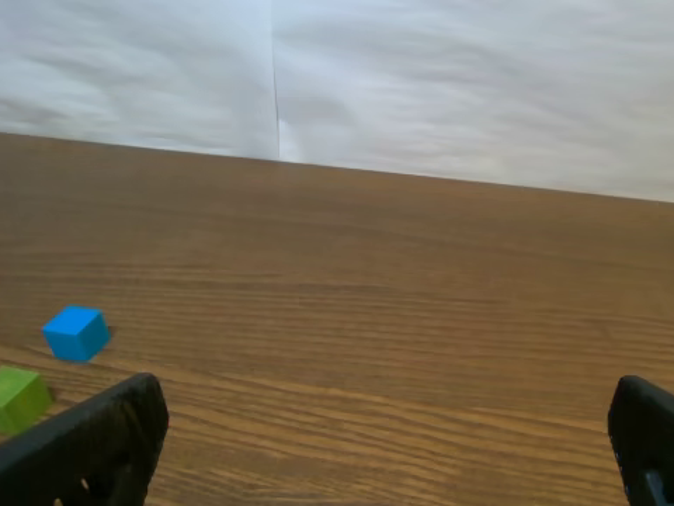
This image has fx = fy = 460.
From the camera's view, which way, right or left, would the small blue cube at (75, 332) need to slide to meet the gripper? right
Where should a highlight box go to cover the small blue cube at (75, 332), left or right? left
